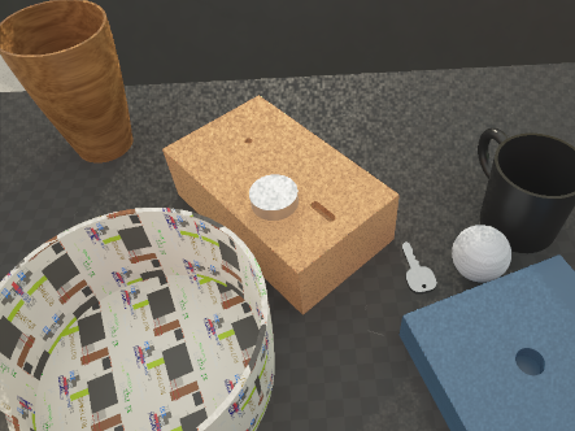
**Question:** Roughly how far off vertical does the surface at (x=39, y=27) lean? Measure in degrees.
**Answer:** 5 degrees

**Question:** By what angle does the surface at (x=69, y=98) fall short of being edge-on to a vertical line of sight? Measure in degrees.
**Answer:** 7 degrees

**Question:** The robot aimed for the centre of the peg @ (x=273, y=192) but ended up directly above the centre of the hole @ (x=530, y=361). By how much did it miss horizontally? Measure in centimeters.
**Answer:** 21.6 cm

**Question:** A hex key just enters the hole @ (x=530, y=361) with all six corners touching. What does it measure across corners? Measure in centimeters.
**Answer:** 2.0 cm

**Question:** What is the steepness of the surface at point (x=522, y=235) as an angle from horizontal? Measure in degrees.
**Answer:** 88 degrees

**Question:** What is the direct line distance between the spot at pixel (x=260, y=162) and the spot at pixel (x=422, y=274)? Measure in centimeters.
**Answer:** 16.5 cm

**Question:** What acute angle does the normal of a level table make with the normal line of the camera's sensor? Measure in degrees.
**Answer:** 40 degrees

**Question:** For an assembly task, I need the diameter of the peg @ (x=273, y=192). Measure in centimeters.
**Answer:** 3.7 cm

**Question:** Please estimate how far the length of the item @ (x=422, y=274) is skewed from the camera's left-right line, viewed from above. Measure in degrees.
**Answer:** 80 degrees

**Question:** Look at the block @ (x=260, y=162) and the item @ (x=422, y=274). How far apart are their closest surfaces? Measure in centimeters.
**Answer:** 1.0 cm

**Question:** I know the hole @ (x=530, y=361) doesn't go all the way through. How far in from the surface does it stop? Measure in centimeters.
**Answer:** 1.2 cm

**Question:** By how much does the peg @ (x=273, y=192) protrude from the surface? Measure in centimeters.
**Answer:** 1.2 cm

